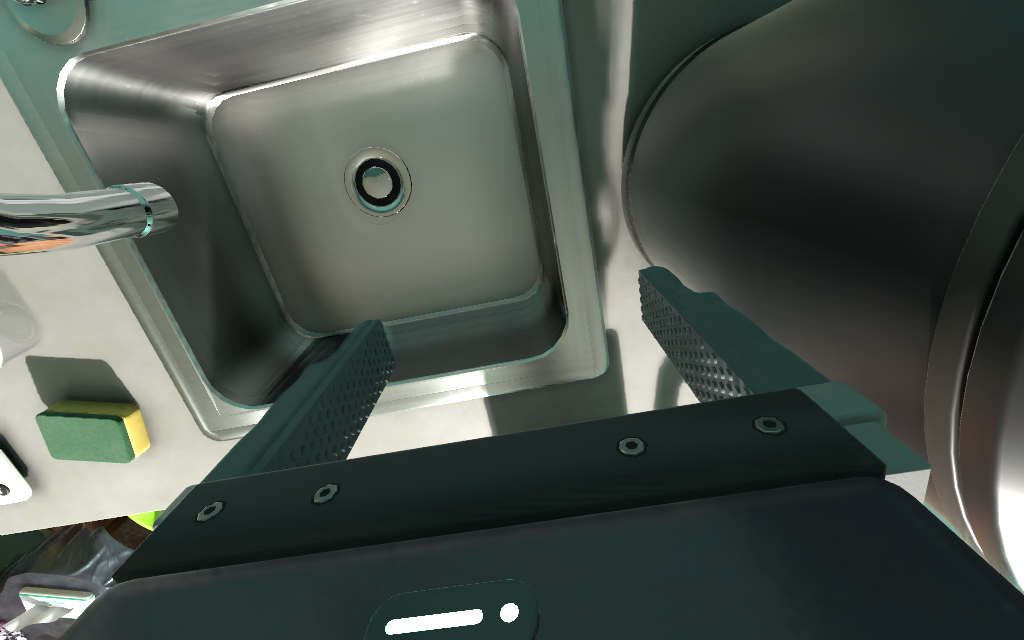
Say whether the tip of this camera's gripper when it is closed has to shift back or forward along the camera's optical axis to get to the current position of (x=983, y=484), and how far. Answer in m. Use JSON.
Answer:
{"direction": "back", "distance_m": 0.085}

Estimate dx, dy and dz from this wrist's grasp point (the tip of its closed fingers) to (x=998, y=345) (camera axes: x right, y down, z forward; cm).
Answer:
(10.2, 0.5, -9.6)

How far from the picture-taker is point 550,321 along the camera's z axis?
528 millimetres

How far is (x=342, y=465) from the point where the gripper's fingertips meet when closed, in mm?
116

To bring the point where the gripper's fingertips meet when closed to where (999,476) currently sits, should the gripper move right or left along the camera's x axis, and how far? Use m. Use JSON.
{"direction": "right", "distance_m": 0.110}

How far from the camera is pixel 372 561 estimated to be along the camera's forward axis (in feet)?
0.18

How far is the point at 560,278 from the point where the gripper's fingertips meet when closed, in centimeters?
27.4

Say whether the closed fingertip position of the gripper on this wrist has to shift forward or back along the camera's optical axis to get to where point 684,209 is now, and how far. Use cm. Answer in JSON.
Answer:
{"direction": "forward", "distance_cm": 7.9}

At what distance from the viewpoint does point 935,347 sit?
0.345 ft

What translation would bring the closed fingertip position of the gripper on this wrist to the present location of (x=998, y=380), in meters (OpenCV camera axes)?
(0.103, 0.013, -0.095)

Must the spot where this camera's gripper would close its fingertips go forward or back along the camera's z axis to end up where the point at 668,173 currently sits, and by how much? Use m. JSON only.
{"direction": "forward", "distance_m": 0.106}

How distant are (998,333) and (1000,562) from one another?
6.8cm

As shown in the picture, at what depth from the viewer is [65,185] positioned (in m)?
0.42

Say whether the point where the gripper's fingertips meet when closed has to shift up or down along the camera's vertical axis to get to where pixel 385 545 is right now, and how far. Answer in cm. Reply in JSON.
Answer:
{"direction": "down", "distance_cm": 3.1}

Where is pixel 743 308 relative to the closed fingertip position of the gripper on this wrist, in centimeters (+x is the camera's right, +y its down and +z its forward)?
(11.6, -0.6, 2.9)

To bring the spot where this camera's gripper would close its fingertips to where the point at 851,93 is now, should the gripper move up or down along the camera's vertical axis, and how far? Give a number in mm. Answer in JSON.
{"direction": "up", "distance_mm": 75}

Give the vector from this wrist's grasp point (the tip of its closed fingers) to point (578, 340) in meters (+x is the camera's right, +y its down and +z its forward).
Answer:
(0.074, 0.023, 0.289)

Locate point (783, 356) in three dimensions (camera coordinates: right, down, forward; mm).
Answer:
(62, 8, 98)
